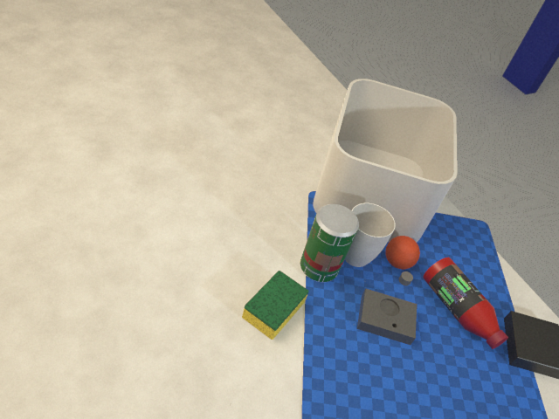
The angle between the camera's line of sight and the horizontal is 45 degrees.
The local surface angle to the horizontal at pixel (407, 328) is 0 degrees.
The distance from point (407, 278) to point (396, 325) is 10.4 centimeters.
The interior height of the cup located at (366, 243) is 9.2 centimeters.
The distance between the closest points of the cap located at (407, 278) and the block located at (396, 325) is 4.7 centimeters.
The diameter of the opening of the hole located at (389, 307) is 3.2 centimeters.
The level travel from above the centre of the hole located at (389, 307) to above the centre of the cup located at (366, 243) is 11.7 centimeters.
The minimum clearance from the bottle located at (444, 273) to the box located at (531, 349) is 1.6 centimeters.
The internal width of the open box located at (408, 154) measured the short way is 19.8 centimeters.
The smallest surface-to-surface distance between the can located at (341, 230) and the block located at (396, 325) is 5.0 centimeters.
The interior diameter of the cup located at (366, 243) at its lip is 7.1 centimeters.
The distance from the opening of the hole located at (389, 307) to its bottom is 0.4 centimeters.
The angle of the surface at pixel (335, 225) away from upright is 90 degrees.
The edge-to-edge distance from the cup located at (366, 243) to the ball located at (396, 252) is 1.3 centimeters.
